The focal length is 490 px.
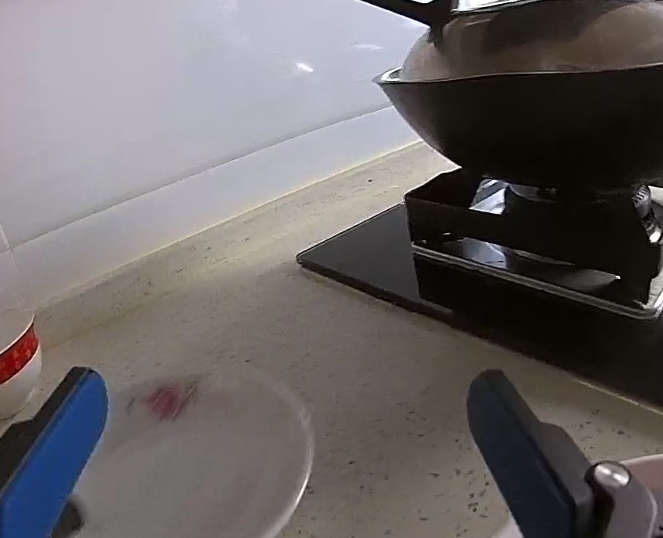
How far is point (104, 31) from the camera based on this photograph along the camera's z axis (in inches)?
13.98

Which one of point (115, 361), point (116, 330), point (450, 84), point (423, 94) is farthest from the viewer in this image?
point (116, 330)

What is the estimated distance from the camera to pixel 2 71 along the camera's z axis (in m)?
0.31

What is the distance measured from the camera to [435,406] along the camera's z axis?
0.801ft

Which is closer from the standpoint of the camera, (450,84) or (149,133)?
(450,84)

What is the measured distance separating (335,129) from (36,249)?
0.34 metres

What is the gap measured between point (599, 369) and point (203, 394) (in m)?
0.22

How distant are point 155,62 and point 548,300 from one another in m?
0.38

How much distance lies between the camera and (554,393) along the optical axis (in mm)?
228

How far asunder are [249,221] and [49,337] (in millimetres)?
224

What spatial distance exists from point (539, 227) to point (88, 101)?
36.8cm

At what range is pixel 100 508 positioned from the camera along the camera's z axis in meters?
0.21

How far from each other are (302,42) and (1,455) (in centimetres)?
49.1

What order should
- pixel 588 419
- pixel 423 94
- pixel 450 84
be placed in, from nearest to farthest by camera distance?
pixel 588 419
pixel 450 84
pixel 423 94

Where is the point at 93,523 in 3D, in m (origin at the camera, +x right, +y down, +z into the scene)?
(-0.115, 0.130, 0.198)

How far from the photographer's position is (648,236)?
0.23 metres

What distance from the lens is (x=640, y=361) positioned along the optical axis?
0.22 m

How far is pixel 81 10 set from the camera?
13.27 inches

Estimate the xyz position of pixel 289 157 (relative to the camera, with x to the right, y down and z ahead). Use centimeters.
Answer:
(-4.4, -11.7, 50.1)

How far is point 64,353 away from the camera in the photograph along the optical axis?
1.199 ft

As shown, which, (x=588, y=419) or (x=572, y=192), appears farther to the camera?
(x=572, y=192)

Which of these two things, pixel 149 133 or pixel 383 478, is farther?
pixel 149 133

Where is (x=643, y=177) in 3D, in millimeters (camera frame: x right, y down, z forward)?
(182, -49, 237)
